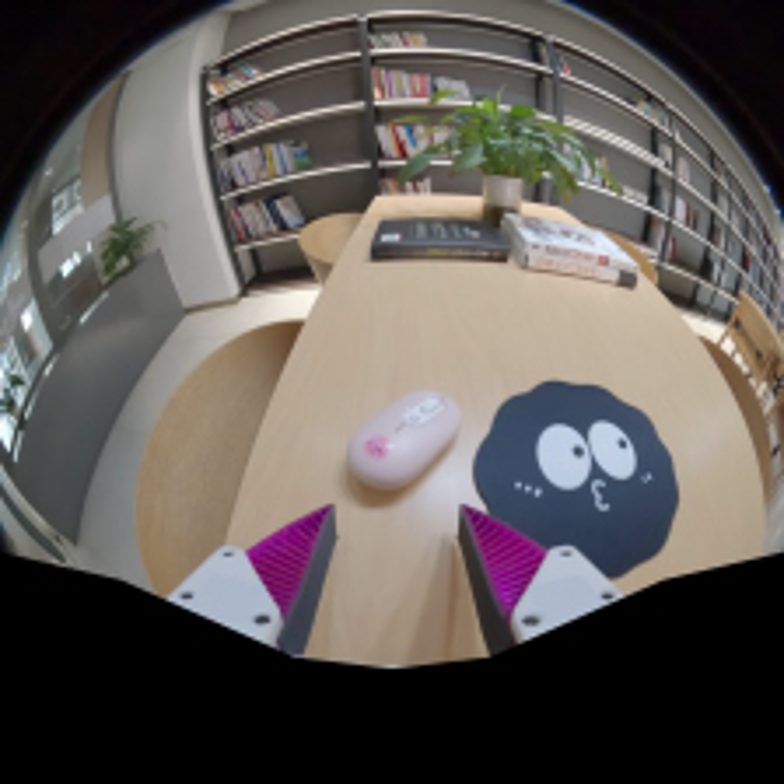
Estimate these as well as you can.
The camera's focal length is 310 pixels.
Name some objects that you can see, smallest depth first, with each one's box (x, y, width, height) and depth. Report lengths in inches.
1. pink computer mouse: [350, 392, 112, 98], 8.7 in
2. black mouse pad: [472, 382, 207, 196], 8.7 in
3. wooden chair: [136, 322, 165, 273], 14.3 in
4. white book: [504, 214, 133, 59], 17.9 in
5. white book: [511, 231, 126, 56], 18.1 in
6. black book: [371, 217, 140, 45], 20.0 in
7. wooden chair: [298, 214, 66, 70], 33.1 in

